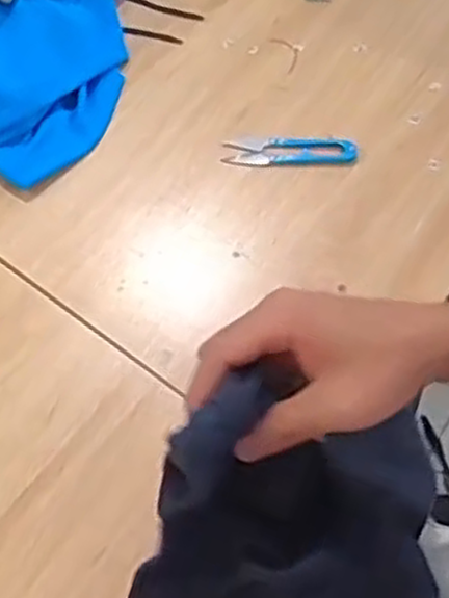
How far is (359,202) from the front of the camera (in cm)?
71.1

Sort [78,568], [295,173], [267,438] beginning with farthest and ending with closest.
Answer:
[295,173]
[78,568]
[267,438]

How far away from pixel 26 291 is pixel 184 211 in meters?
0.150

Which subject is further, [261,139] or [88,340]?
[261,139]

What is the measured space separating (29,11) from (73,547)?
466 millimetres

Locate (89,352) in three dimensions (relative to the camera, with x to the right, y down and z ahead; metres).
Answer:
(-0.106, 0.040, 0.648)

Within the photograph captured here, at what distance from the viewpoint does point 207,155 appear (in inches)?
28.75

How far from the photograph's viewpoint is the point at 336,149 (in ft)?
2.391

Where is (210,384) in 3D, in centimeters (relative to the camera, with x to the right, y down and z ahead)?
(-0.8, 4.6, 45.6)

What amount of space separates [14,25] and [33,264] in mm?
229

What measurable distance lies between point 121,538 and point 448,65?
0.524 m

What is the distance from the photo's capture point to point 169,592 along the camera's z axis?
1.651 feet

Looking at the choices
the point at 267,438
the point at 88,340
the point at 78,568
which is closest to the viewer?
the point at 267,438

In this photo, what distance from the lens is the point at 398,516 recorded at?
575 mm

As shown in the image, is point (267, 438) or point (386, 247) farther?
point (386, 247)

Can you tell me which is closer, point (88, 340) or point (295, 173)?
point (88, 340)

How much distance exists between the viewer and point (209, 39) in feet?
2.607

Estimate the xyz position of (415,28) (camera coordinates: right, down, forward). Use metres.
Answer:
(0.196, -0.275, 0.797)

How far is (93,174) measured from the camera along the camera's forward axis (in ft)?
2.368

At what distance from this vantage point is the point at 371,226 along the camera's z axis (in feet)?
2.307

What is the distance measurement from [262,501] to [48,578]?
176 mm

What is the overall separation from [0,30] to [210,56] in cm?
20.7

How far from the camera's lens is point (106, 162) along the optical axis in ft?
2.383
